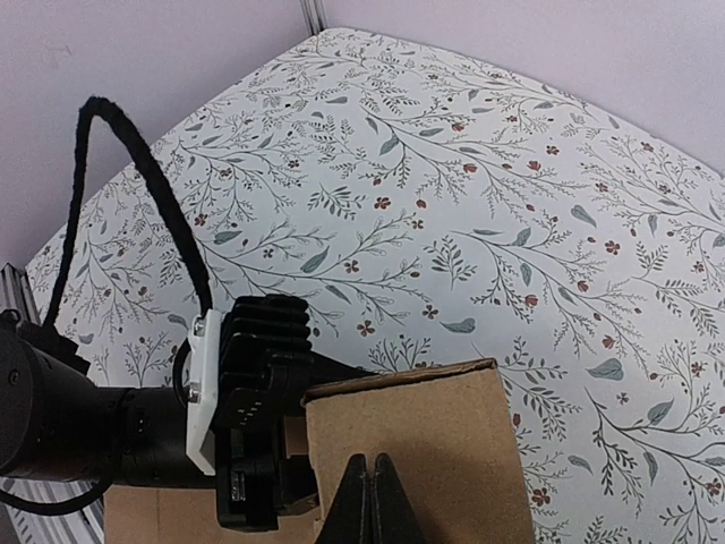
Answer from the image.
How far does the camera sit from the spot at (406, 187)? Give it in meters. No need to be exact. Answer: Around 0.39 m.
How much further from the camera does the spot at (58, 190) appear to be than the spot at (474, 348)? Give it in meters. No need to be exact. Answer: 0.18 m.
Okay, the spot at (339, 109) versus the spot at (408, 362): which one's closer to the camera? Answer: The spot at (408, 362), by the look of it.
How far from the camera would you say the spot at (193, 117) is? Give it in meters. No need to be exact. Answer: 0.55 m or so.
What's the z-distance of the spot at (461, 103) from the camera? Give it in meters. No need to be exact. Answer: Looks like 0.46 m.
Any idea how far the spot at (339, 109) is from the spot at (474, 348)? Give it in meters. No need to be exact. Answer: My estimate is 0.36 m.
How much distance lies between the spot at (406, 187) and the spot at (193, 117), point to point? Give it in meters. No need to be exact. Answer: 0.39 m
